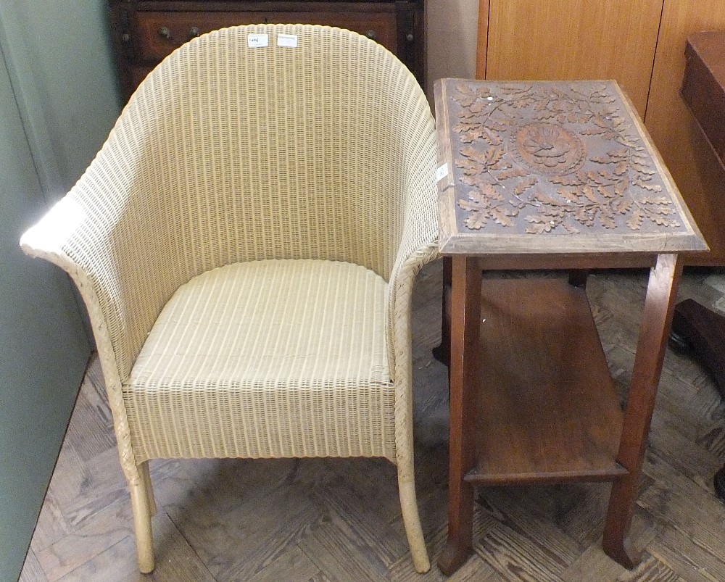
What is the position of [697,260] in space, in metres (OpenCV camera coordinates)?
(0.92, -0.08, 2.00)

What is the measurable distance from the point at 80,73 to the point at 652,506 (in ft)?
5.13

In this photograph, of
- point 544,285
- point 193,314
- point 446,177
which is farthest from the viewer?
point 544,285

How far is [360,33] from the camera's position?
1.77 metres

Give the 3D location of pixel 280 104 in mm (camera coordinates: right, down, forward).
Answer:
(-157, -357, 1393)

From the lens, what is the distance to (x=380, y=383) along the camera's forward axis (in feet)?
3.72

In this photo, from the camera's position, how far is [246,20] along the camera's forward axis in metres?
1.77

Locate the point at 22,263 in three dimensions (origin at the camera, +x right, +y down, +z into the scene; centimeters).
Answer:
(-67, -5, 143)

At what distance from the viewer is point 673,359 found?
179 cm

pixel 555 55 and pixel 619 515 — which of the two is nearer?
pixel 619 515

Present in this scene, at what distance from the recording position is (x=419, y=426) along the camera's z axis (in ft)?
5.31

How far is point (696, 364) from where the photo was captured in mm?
1769

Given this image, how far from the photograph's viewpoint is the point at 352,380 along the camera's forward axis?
1.14 m

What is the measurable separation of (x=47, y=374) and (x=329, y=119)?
80 centimetres

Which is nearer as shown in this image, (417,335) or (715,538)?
(715,538)

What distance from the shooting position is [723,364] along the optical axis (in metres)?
1.66

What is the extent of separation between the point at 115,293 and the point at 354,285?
0.45m

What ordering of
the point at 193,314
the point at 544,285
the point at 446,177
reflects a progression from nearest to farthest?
1. the point at 446,177
2. the point at 193,314
3. the point at 544,285

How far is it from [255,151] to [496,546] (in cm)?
88

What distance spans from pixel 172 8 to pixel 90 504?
1.15 metres

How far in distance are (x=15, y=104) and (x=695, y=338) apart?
158 centimetres

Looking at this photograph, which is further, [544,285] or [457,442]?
[544,285]

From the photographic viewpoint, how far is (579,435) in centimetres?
127
